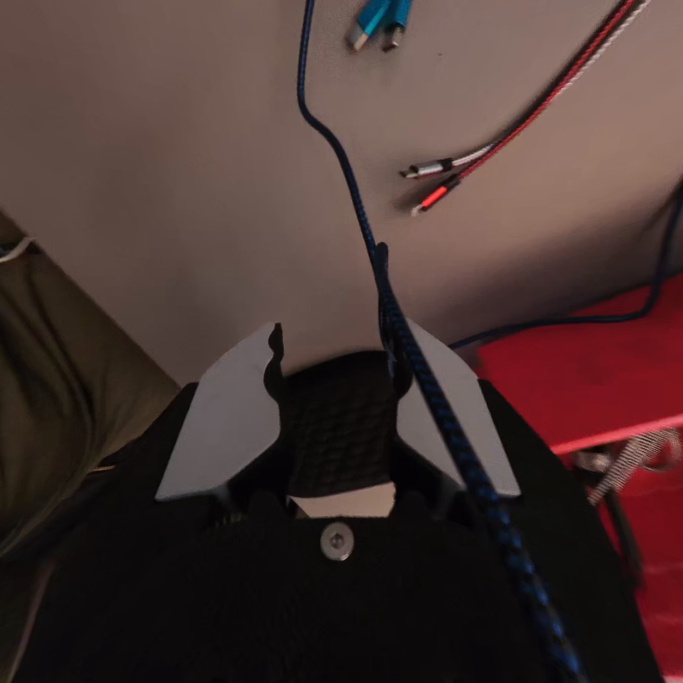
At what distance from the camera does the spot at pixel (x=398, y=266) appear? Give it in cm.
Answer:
roughly 18.7cm
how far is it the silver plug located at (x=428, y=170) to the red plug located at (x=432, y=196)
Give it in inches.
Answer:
roughly 0.5in
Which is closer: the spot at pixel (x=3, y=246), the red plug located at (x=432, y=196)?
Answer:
the red plug located at (x=432, y=196)
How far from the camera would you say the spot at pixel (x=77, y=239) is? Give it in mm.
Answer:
roughly 208mm
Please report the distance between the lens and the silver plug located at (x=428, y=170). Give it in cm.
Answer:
roughly 15.4cm
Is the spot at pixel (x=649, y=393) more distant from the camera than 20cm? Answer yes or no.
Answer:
no
